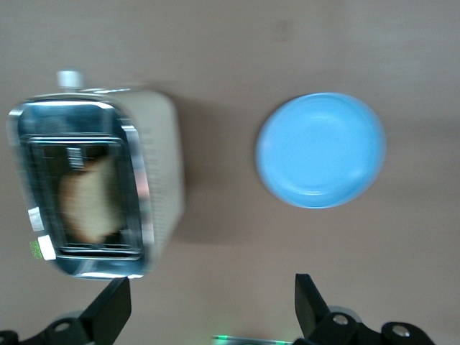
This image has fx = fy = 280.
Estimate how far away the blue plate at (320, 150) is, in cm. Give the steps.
Actual size ≈ 20.0 cm
Edges: (320, 93), (320, 208)
Size in pixels = 208 − 93 = 115 px
Depth = focal length × actual size ÷ size in pixels = 280 × 20.0 ÷ 115 = 48.7 cm
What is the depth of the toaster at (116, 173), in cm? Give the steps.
Actual size ≈ 22.4 cm
Edges: (23, 180), (183, 168)
Size in pixels = √((183 − 23)² + (180 − 168)²) = 160 px
Depth = focal length × actual size ÷ size in pixels = 280 × 22.4 ÷ 160 = 39.2 cm
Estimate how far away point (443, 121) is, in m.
0.454
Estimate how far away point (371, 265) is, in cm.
55.5
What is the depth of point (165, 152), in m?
0.406
